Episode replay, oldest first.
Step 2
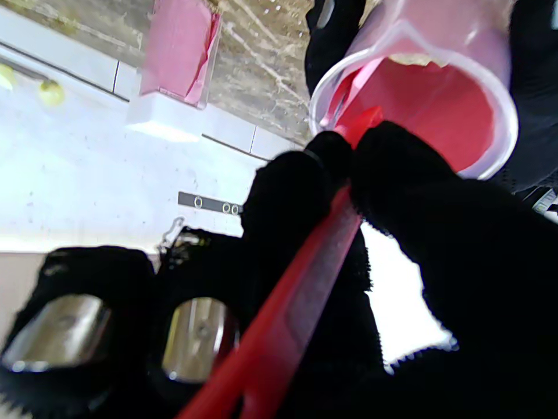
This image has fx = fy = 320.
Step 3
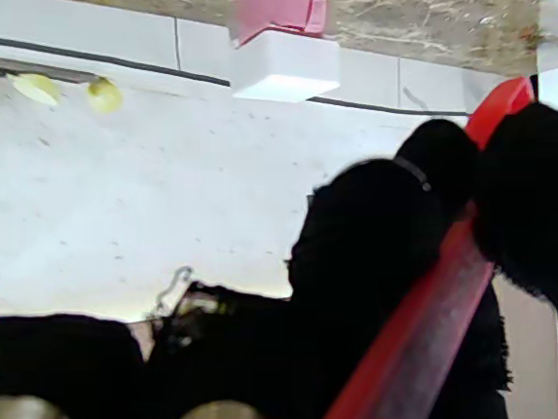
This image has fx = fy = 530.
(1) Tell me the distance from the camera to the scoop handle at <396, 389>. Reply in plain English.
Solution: The scoop handle at <396, 389> sits about 0.069 meters away.
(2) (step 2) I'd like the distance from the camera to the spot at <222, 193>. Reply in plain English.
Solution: It's about 0.862 meters away.
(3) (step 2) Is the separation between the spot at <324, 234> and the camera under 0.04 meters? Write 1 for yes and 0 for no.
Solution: 0
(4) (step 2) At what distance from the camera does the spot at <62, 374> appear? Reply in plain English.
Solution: 0.052 meters from the camera.
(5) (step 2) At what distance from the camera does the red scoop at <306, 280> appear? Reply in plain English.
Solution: Somewhere near 0.073 meters.
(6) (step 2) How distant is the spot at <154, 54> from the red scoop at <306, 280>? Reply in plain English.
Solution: Roughly 0.307 meters in a straight line.
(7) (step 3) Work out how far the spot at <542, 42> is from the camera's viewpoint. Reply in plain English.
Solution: It's 0.731 meters away.
